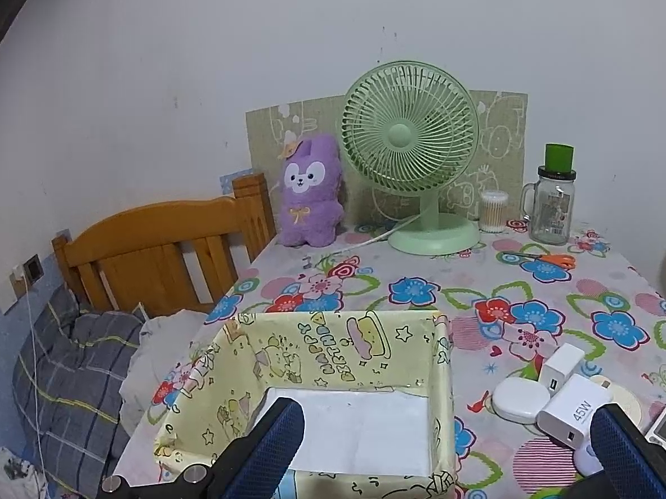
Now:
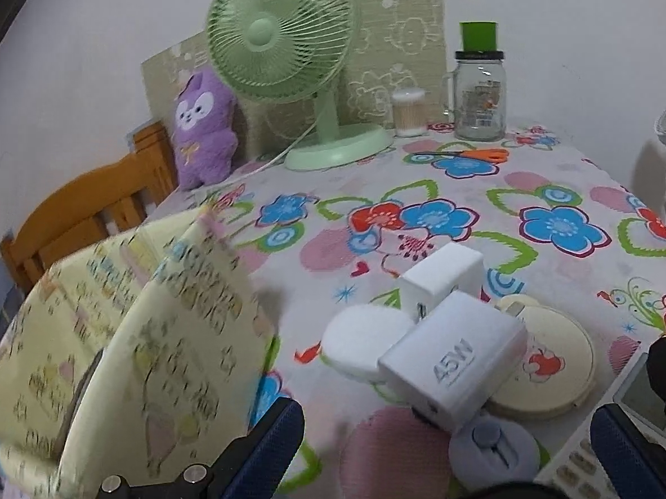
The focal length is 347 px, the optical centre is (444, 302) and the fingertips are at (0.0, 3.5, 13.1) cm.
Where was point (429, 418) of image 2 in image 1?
[563, 442]
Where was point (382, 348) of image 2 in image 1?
[536, 403]
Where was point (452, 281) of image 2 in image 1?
[573, 367]
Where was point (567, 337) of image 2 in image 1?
[628, 401]
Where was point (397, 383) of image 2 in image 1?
[552, 422]
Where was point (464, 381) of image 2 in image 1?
[588, 421]
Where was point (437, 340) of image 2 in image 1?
[571, 400]
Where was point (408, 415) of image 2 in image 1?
[547, 442]
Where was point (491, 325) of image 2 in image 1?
[598, 393]
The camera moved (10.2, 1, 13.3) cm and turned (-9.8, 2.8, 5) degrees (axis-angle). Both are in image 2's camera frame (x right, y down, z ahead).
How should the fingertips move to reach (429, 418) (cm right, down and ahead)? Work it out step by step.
Match in image 1: (563, 442)
Lens distortion: too large to triangulate
Depth by eye ≈ 15.4 cm
Right of the camera ≈ -0.7 cm
Down from the camera ≈ 5.4 cm
Offset = (right, down, depth) - fingertips = (-0.7, 5.4, 15.4) - (0.0, 3.5, 13.1) = (-0.7, 1.9, 2.3) cm
Between the fingers? no
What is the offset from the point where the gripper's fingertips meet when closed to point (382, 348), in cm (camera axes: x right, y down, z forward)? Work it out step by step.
Match in image 1: (536, 403)
Lens distortion: small
Corrected for the turn = (536, 403) rotated by (9.8, -2.8, -5) degrees = (521, 333)
Disparity in x = 521 - 382 = 139 px
Pixels from centre = 521 - 444 = 77 px
Depth = (focal length * move right - pixels from centre * move ahead) / disparity = (347 * 10.2 - 77 * 13.3) / 139 = (3539.4 - 1024.1) / 139 = 2515.3 / 139 = 18.1 cm
Right of the camera = (x - centre x) * depth / focal length = (382 - 444) * 18.1 / 347 = -3.2 cm
Down from the camera = (y - centre y) * depth / focal length = (348 - 302) * 18.1 / 347 = 2.4 cm
Offset = (right, down, depth) - fingertips = (-3.2, 2.4, 18.1) - (0.0, 3.5, 13.1) = (-3.2, -1.1, 5.0) cm
Between the fingers? no
